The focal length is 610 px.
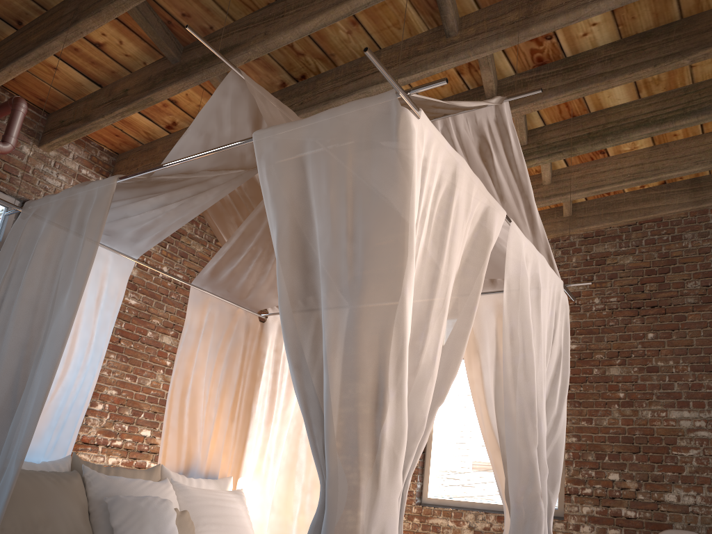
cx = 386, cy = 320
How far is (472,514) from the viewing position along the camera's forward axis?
505cm

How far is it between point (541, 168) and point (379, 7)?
183cm

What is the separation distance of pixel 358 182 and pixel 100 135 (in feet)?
12.1

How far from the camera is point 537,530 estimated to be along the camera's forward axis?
2.79 meters

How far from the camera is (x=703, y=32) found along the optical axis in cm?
331

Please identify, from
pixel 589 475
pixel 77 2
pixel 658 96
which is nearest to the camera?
pixel 77 2

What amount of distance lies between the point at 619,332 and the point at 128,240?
3.64 meters

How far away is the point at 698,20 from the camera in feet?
11.0

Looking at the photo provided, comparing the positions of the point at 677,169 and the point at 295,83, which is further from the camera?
the point at 677,169

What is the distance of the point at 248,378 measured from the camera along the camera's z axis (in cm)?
440

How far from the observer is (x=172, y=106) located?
439 centimetres

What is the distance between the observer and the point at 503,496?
3.05 metres

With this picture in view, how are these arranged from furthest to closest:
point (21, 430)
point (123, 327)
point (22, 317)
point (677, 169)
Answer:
1. point (123, 327)
2. point (677, 169)
3. point (22, 317)
4. point (21, 430)

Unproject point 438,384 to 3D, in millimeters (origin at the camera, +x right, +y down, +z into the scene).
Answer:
(173, 213, 2039)

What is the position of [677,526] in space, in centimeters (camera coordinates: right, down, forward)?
(203, 143, 426)

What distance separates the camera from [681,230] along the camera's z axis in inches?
191

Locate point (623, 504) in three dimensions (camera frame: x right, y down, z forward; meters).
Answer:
(1.73, 1.35, 4.47)

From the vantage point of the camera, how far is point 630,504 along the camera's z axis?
445 centimetres

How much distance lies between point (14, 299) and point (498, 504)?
3.81 m

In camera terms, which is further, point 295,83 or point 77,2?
point 295,83

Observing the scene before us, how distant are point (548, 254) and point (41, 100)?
3.75 meters

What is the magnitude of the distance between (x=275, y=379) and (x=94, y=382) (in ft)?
4.15

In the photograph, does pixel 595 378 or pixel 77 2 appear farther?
pixel 595 378
